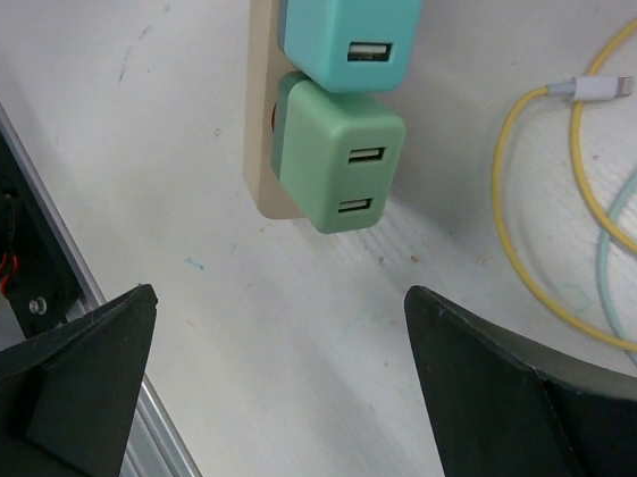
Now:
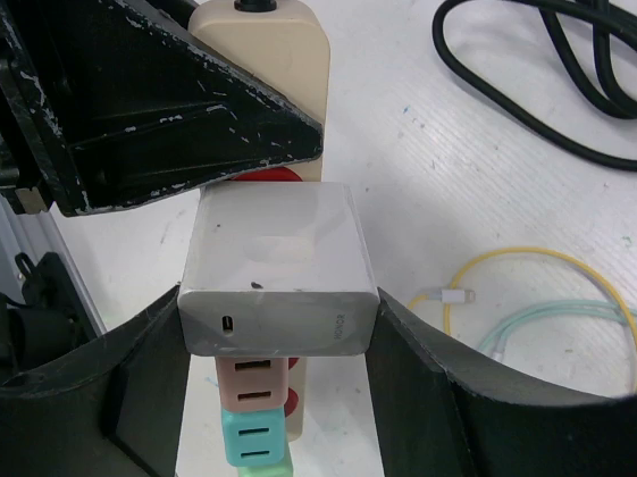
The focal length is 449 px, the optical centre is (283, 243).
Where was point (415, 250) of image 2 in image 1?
[522, 24]
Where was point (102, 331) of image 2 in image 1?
[52, 211]
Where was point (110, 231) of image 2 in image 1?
[54, 74]
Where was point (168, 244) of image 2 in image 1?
[130, 79]
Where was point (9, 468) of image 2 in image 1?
on the gripper
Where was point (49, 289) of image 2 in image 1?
out of view
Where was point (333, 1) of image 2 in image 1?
out of view
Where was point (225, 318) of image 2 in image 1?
out of view
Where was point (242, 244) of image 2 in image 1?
out of view
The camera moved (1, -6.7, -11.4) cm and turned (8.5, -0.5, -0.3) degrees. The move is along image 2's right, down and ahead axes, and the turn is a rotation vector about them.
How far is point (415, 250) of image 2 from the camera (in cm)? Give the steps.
In image 1: (522, 24)
Lens distortion: small
Corrected for the turn = (522, 24) rotated by (-8.5, 0.5, 0.3) degrees = (514, 102)
Parallax in y = 102 − 250 = -148 px
Pixels from centre = 102 − 243 = -141 px
Depth = (focal length × move down − pixels from centre × move ahead) / parallax = (449 × (-6.7) − (-141) × (-11.4)) / (-148) = (-3008.3 − 1607.4) / (-148) = -4615.7 / (-148) = 31.2 cm
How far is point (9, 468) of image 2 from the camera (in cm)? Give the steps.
In image 1: it moves with the camera, so can't triangulate
Depth ≈ 5.4 cm
